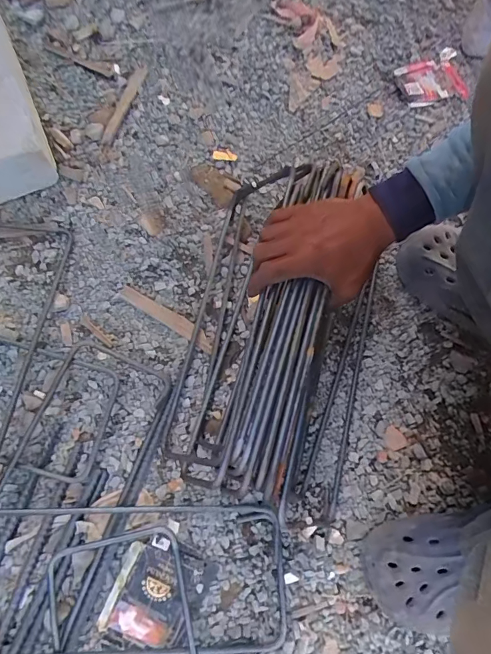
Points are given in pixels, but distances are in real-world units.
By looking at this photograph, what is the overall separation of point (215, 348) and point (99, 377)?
14.6cm

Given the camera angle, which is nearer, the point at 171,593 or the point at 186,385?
the point at 171,593

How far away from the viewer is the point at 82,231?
589 millimetres

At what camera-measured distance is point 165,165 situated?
0.626 metres

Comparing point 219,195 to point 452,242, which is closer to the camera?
point 452,242

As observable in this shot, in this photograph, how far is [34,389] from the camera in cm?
50.7

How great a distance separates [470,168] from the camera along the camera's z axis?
37.7cm

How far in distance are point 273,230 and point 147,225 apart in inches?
9.17

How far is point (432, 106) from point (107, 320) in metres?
0.615

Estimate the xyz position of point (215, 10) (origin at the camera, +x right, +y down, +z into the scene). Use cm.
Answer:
(-5.6, -58.6, 77.7)

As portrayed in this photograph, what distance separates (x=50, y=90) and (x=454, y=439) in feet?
2.628

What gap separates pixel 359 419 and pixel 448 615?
20.5 centimetres

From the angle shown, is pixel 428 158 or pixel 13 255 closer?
pixel 428 158

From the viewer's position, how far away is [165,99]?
0.678 metres

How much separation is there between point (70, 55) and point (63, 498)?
27.56 inches

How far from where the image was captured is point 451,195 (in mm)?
385

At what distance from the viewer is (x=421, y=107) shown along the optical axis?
68.3cm

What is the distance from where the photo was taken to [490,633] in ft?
0.500

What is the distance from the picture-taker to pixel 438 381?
0.527m

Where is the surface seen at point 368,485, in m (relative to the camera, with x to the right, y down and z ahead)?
(0.142, 0.183, 0.484)

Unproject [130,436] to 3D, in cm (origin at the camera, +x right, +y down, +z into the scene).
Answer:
(-13.4, 12.8, 48.8)

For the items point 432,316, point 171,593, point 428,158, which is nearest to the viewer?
point 428,158

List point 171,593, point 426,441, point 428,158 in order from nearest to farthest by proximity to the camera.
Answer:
point 428,158 → point 171,593 → point 426,441
